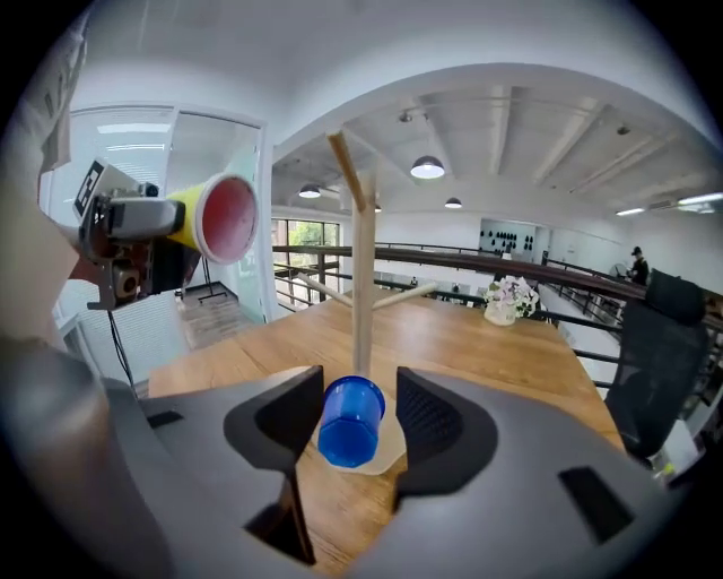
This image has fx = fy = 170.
1. Please identify which of the point at [272, 258] and the point at [415, 266] is nearest the camera.
A) the point at [415, 266] B) the point at [272, 258]
B)
2. Tell me how far into the scene the point at [450, 150] sits, measured from the camera.
A) 3.7 meters B) 5.3 meters
A)
3. I want the one farther from the camera, the point at [294, 320] or the point at [261, 339].
A) the point at [294, 320] B) the point at [261, 339]
A)
4. Can you tell how far the point at [436, 318] is from the camera?
A) 0.3 meters B) 1.4 meters C) 0.1 meters D) 0.6 meters
D)
5. How far off is the point at [305, 149] from whoever took this picture?
A) 2.2 meters B) 3.5 meters
B)
6. Q: distance between the point at [294, 320] and the point at [272, 258]?
A) 4.3 meters B) 1.5 meters C) 7.2 meters D) 2.5 meters
B)
7. Kindly provide the distance between the point at [436, 318] and the point at [415, 266].
A) 2.8 meters B) 6.2 meters
B)
